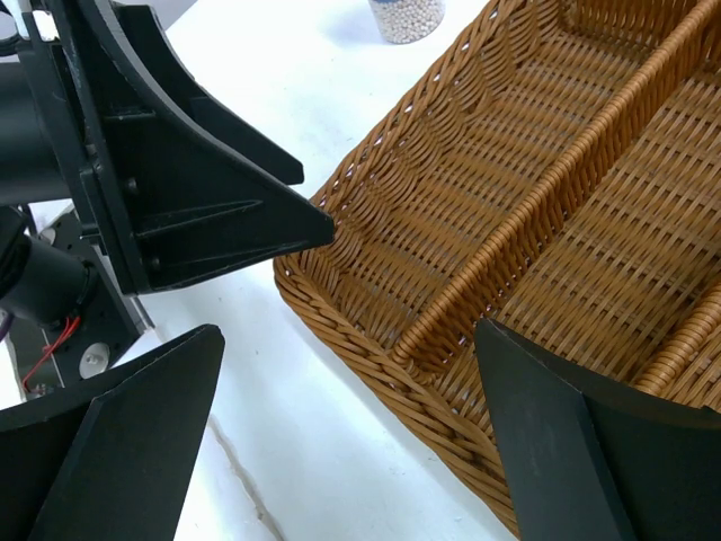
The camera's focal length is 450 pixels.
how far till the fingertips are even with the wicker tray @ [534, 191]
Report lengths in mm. about 87 millimetres
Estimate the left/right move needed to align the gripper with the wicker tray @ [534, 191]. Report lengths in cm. right: 8.9 centimetres
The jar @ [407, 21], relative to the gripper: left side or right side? right
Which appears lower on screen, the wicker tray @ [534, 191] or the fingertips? the fingertips
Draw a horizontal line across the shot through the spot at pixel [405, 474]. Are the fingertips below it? no
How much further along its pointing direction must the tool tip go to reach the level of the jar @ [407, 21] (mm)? about 309 millimetres
